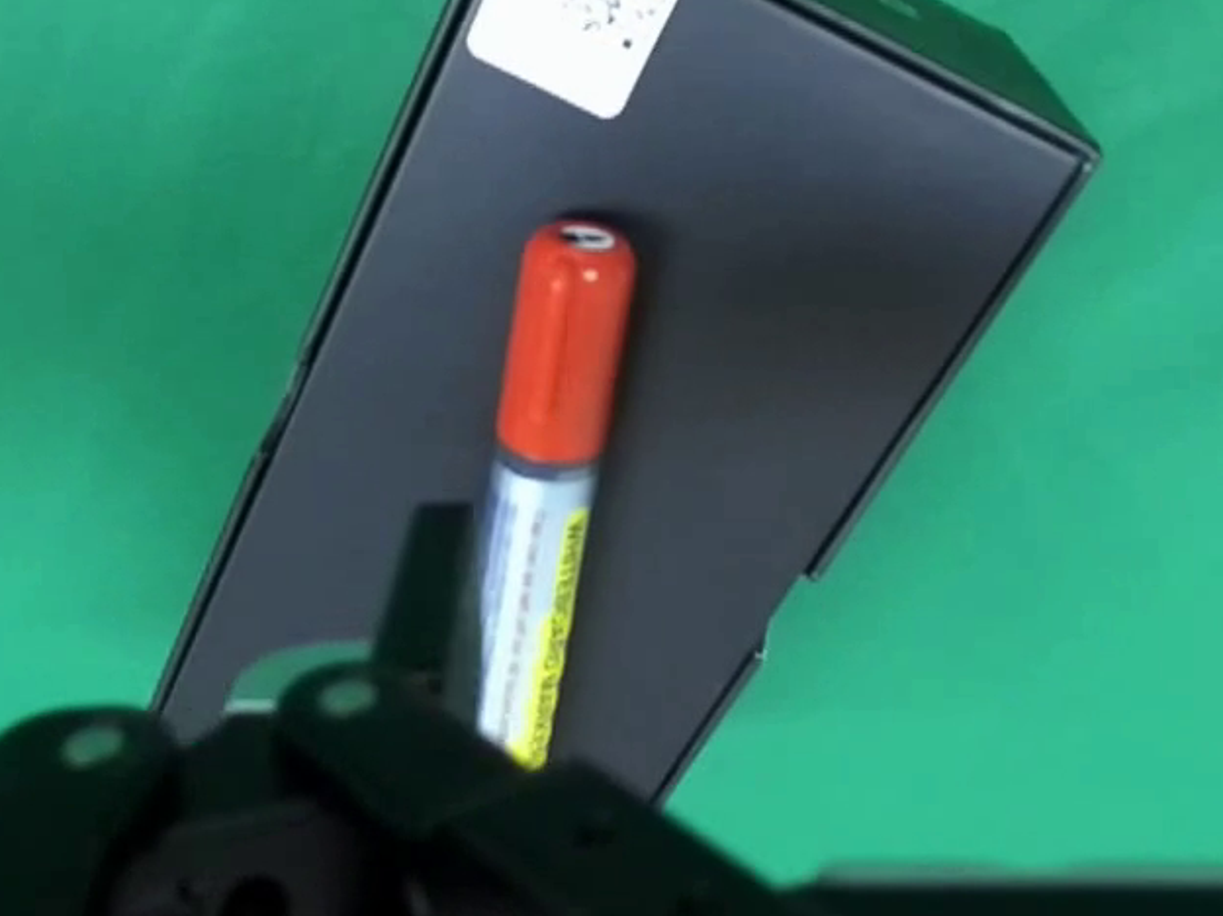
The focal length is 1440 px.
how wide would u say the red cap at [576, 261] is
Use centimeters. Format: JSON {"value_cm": 1.8}
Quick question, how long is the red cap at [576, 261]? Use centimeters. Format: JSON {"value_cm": 4.1}
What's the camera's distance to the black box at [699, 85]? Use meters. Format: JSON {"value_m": 0.217}
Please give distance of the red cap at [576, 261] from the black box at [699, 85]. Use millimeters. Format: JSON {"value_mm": 33}
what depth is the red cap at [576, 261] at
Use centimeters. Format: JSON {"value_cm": 22.1}
